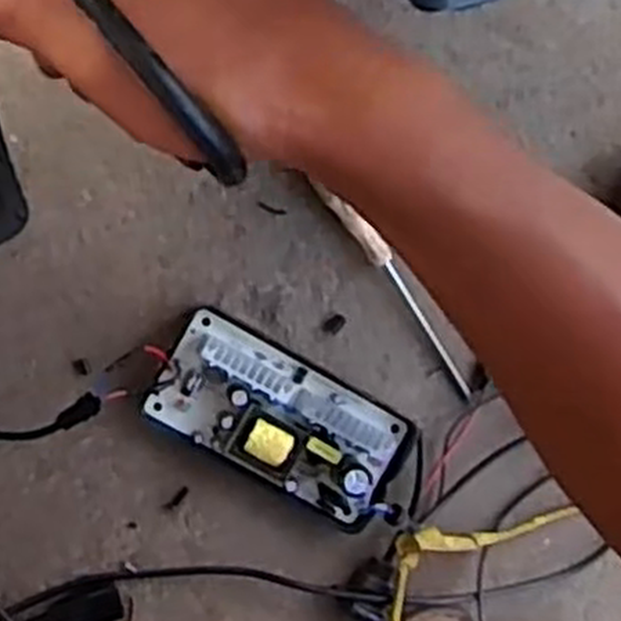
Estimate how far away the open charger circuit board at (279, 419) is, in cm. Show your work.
Edges: (158, 372), (401, 509)
Physical size: about 18.3 cm
Size in the image = sqrt((401 - 158)^2 + (509 - 372)^2) = 279 px
Focal length: about 1010 px
Distance from the camera = focal length * physical size / size in the image = 1010 * 18.3 / 279 = 66.2 cm
